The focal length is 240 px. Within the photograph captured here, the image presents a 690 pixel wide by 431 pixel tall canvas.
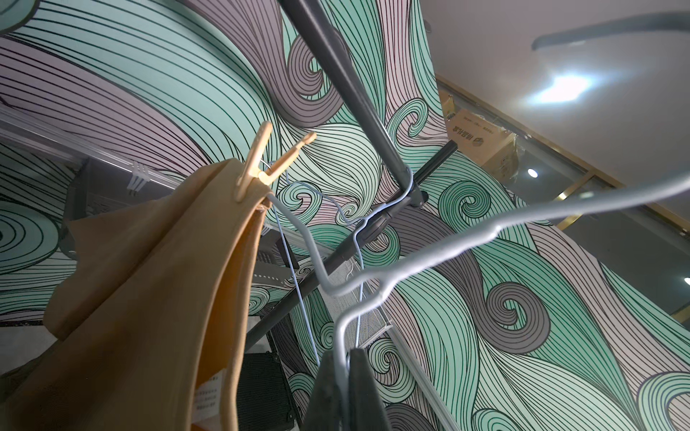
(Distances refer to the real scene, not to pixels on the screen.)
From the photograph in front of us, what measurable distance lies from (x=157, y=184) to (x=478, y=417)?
877 mm

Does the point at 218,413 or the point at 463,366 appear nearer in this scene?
the point at 218,413

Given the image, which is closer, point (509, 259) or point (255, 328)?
point (255, 328)

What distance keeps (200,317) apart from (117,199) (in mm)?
388

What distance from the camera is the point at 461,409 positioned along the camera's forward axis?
2.102 ft

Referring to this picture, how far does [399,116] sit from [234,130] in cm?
40.9

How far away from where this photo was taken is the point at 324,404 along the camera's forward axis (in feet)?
0.215

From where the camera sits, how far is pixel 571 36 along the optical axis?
1.366m

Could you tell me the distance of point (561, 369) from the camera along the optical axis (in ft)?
1.875

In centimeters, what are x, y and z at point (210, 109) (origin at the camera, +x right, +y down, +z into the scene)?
(-21.7, -17.3, 40.3)

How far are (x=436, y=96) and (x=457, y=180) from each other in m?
0.272

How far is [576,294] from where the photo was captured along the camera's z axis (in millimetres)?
593

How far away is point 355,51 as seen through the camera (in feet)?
1.514

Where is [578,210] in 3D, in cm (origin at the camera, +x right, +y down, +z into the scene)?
(10.1, -0.4, 10.3)

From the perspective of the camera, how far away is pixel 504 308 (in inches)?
25.77

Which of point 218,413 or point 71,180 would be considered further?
point 71,180

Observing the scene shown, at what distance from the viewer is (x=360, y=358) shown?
3.27 inches

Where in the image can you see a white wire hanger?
[429, 257]
